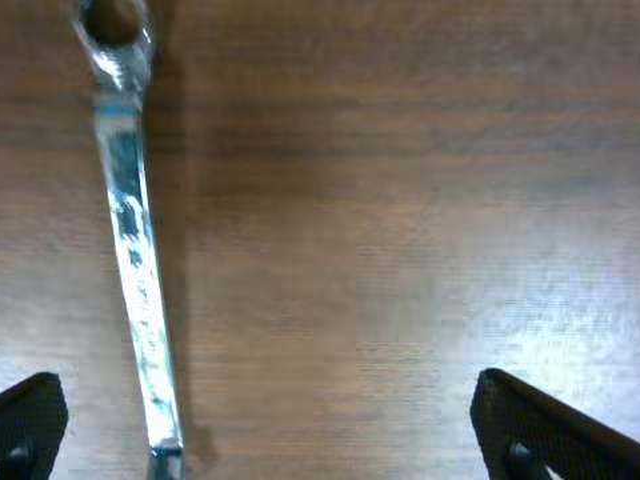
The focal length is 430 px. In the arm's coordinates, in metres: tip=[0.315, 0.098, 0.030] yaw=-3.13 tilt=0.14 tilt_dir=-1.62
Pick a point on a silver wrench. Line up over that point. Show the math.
Silver wrench: at (120, 59)
Going straight down, the gripper lands at: (268, 308)
Gap right in the image: about -0.036 m
Gap up in the image: about 0.070 m
Image right, in the arm's axes = (cos(yaw), sin(yaw)) = (cos(-3.13), sin(-3.13)) = (-1.000, -0.012)
Image up, in the arm's axes = (-sin(yaw), cos(yaw)) = (0.012, -1.000)
Move = gap right * image right + gap up * image up = -0.036 * (-1.000, -0.012) + 0.070 * (0.012, -1.000) = (0.037, -0.070) m
Goal = tip + move = (0.315, 0.098) + (0.037, -0.070) = (0.352, 0.028) m
Length of the move = sqrt(0.037^2 + (-0.070)^2) = 0.079 m
Lined up before the move (within 0.02 m)? 0.079 >= 0.02, so no
